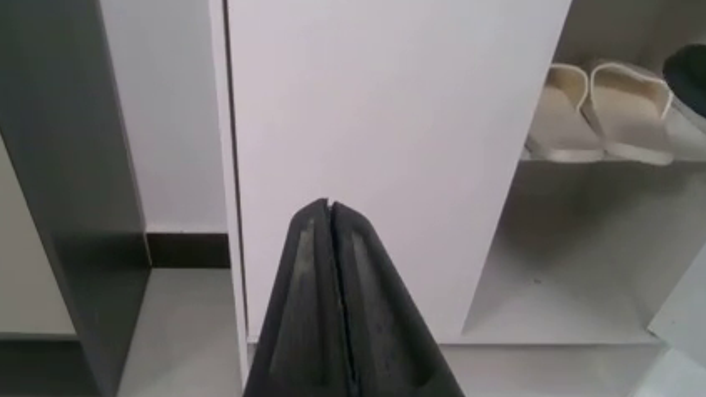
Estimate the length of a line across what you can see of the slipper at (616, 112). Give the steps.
Physical span ≈ 8.4 cm
Edges: (584, 112), (666, 112)
Span in pixels = 666 − 584 = 82 px
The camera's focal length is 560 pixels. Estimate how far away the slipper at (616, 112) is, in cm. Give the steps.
Distance = focal length × physical span ÷ span in pixels = 560 × 8.4 ÷ 82 = 57.4 cm
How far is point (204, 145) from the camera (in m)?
0.77
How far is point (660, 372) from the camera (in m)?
0.75
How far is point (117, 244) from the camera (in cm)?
73.8
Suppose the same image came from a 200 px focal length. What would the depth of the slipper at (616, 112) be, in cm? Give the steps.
Distance = focal length × physical span ÷ span in pixels = 200 × 8.4 ÷ 82 = 20.5 cm
